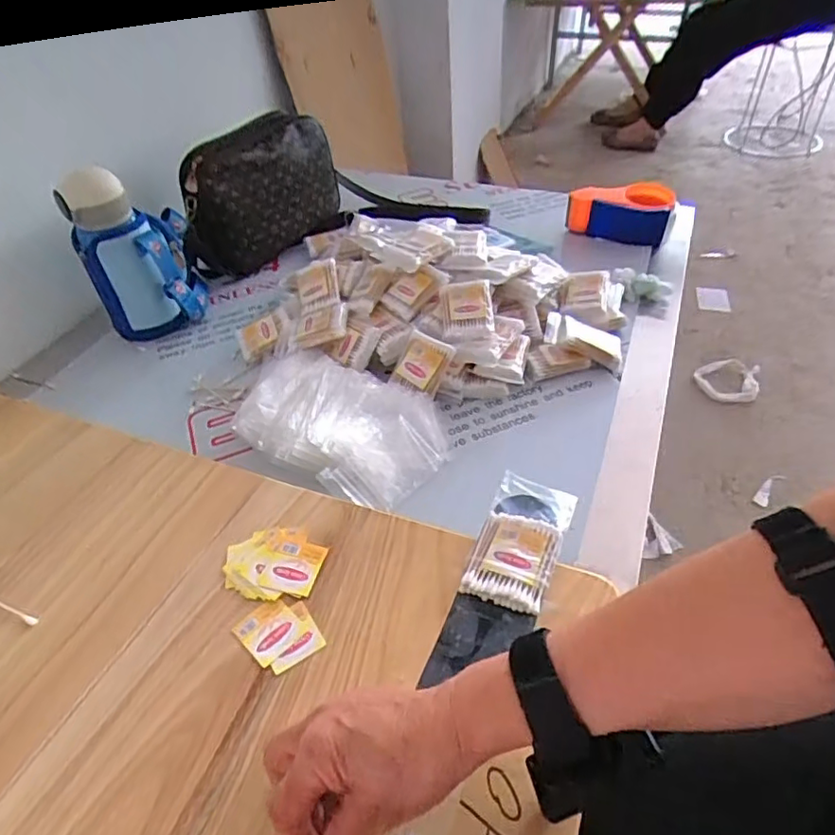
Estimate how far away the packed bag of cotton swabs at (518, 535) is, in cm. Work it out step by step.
Endpoints: (539, 485), (497, 605)
Physical size ≈ 10.2 cm
Apparent size = √((539 - 497)² + (605 - 485)²) = 127 px
Focal length ≈ 580 px
Depth = focal length · physical size / apparent size = 580 · 10.2 / 127 = 46.6 cm
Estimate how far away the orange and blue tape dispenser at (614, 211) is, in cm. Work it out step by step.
Endpoints: (568, 198), (671, 216)
Physical size ≈ 16.4 cm
Apparent size = √((671 - 568)² + (216 - 198)²) = 105 px
Depth = focal length · physical size / apparent size = 580 · 16.4 / 105 = 90.6 cm
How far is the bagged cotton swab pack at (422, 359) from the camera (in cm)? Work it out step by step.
Endpoints: (435, 338), (411, 389)
Physical size ≈ 6.3 cm
Apparent size = √((435 - 411)² + (389 - 338)²) = 56 px
Depth = focal length · physical size / apparent size = 580 · 6.3 / 56 = 65.2 cm
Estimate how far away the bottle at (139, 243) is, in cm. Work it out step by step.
Endpoints: (87, 166), (170, 333)
Physical size ≈ 24.3 cm
Apparent size = √((170 - 87)² + (333 - 166)²) = 186 px
Depth = focal length · physical size / apparent size = 580 · 24.3 / 186 = 75.8 cm
